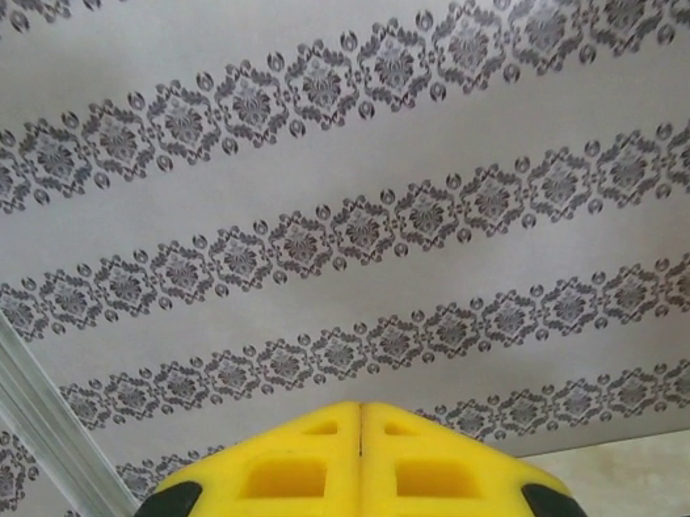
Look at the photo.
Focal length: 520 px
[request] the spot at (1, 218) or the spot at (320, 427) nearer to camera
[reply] The spot at (320, 427)
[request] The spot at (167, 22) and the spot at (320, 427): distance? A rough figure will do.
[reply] 39 cm
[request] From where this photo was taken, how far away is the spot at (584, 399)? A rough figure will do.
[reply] 57 cm
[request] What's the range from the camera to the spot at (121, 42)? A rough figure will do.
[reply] 40 cm
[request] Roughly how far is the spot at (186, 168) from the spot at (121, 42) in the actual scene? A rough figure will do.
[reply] 11 cm
